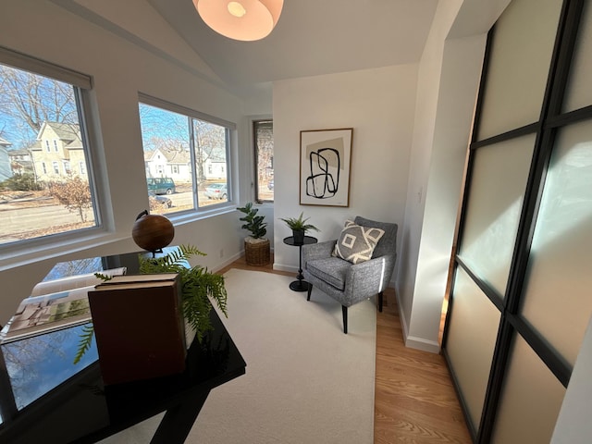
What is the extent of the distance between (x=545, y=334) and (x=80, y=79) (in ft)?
9.85

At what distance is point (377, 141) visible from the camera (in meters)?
2.68

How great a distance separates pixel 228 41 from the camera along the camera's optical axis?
7.80 feet

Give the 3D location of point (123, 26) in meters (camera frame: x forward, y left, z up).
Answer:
(1.83, 1.36, 1.54)

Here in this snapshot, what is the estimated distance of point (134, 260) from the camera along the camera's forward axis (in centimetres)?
154

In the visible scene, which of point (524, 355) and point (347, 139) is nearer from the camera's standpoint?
point (524, 355)

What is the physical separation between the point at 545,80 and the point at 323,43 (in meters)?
1.97

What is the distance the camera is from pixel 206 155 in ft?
10.7

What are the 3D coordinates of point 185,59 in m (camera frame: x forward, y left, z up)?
(2.44, 1.16, 1.70)

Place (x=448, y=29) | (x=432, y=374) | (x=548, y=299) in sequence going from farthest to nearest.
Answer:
(x=432, y=374) → (x=448, y=29) → (x=548, y=299)

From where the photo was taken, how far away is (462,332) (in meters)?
1.54

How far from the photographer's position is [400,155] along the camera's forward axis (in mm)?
2643

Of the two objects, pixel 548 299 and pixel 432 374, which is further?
pixel 432 374

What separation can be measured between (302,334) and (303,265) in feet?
2.29

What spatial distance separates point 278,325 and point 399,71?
2858mm

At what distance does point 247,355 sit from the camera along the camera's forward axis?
1774 millimetres

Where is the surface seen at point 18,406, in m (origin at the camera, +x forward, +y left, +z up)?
(0.57, 0.69, -0.46)

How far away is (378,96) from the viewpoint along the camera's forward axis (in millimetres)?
2590

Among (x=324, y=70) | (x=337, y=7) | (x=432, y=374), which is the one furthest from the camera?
(x=324, y=70)

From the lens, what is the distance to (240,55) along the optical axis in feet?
8.45

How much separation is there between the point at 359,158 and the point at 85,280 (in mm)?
2651

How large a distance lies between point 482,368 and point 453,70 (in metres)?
1.76

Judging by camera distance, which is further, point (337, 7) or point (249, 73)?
point (249, 73)
